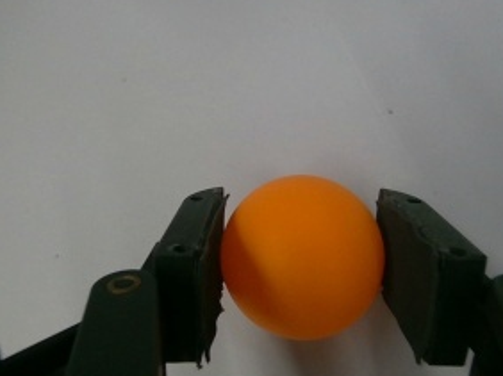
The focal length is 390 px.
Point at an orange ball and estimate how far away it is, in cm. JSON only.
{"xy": [302, 261], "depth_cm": 7.8}
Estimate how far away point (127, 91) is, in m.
0.157
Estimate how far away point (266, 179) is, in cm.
12.9
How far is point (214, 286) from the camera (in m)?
0.082
